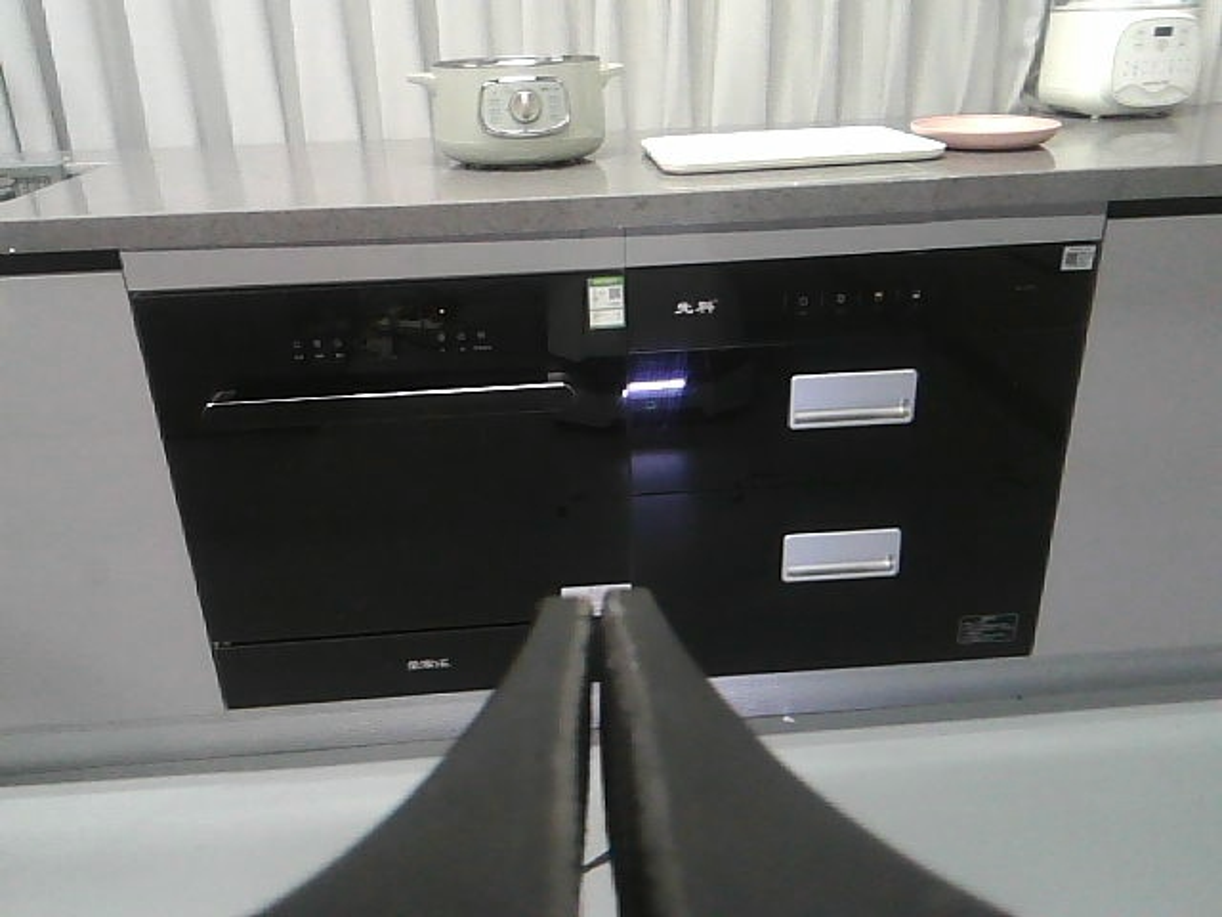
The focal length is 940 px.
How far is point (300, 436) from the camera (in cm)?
118.3
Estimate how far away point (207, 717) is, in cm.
135.3
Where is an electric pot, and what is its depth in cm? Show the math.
Position in the image: (503, 109)
Opposite edges: (514, 57), (516, 162)
Apparent size = sqrt((516 - 514)^2 + (162 - 57)^2) = 105 px
Actual size: about 13.0 cm
Distance = focal length * actual size / apparent size = 940 * 13.0 / 105 = 116.4 cm
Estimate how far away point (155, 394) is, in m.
1.154
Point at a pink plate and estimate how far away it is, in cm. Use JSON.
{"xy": [969, 138], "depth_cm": 125.2}
